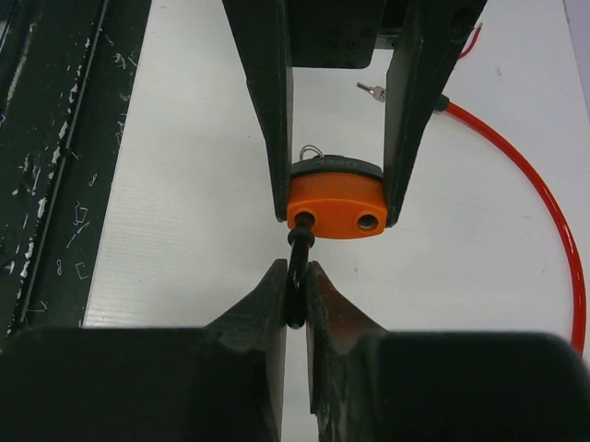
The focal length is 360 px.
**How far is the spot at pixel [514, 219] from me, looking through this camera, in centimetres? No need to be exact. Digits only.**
48

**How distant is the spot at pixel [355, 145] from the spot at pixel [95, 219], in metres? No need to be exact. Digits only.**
0.27

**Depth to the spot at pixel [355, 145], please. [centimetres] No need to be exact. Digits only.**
41

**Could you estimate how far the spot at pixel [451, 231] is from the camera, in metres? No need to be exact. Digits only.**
0.43

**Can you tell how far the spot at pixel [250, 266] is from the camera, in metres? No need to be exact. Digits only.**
0.33

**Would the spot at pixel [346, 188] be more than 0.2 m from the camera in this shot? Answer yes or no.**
No.

